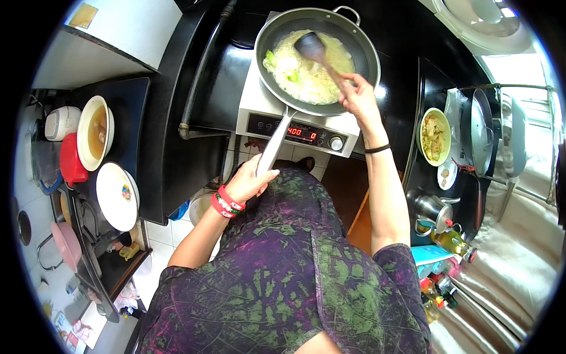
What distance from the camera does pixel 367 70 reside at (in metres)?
0.421

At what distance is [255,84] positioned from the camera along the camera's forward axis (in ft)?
1.397

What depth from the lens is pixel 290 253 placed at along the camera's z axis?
200mm

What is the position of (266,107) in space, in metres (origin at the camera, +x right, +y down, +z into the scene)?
(-0.070, -0.200, 0.451)

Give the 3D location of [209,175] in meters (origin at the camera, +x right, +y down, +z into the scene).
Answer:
(-0.562, -0.050, 1.138)

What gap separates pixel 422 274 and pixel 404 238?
0.445 m

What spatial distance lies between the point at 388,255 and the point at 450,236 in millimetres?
644

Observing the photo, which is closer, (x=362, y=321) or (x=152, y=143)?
(x=362, y=321)

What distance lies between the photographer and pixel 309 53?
14.48 inches

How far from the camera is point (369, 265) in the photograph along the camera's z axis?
223mm

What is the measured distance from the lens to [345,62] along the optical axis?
0.435 metres

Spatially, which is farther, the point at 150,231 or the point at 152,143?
the point at 150,231

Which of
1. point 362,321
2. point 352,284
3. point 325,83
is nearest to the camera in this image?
point 362,321

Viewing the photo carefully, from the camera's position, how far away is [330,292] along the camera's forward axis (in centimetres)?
17.7

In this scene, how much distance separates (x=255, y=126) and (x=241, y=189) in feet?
0.771

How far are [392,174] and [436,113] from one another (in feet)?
1.358

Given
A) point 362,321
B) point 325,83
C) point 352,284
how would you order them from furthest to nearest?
point 325,83, point 352,284, point 362,321

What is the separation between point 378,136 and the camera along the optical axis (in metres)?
0.287

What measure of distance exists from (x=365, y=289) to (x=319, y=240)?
0.299 ft

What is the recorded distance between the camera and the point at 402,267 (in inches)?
9.33

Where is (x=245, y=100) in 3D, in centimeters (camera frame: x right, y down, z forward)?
(-12.5, -22.1, 43.8)

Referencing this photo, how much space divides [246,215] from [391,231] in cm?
30.7

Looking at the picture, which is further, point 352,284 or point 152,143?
point 152,143
